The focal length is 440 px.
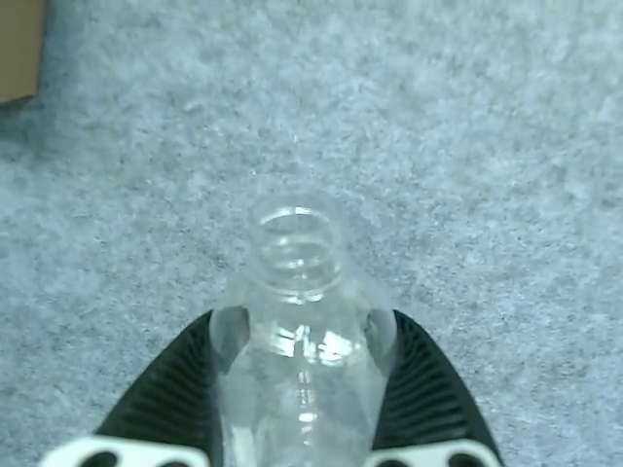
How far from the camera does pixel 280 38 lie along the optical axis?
135 mm

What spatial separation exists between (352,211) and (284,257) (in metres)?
0.030

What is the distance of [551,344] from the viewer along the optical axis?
18.0 centimetres

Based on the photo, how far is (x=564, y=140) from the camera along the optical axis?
0.143m

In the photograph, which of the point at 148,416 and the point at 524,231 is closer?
the point at 148,416

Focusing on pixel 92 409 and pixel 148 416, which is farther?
pixel 92 409

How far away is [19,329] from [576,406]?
0.247 m

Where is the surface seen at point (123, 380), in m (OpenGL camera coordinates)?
(-0.092, -0.068, -0.204)

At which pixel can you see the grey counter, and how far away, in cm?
[487, 146], 14.6 cm

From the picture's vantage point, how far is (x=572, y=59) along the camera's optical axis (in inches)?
5.24

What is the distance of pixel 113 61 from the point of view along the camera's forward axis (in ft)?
0.464

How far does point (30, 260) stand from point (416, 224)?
0.502 feet

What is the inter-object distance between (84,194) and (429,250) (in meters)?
0.130

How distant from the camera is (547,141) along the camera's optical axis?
5.67 inches

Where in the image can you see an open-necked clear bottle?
(292,244)

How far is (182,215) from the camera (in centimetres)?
16.4

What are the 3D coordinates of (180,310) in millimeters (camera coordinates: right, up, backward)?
(-59, -32, -184)

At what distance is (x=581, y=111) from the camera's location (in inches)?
5.49

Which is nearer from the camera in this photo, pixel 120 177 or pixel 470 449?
pixel 470 449
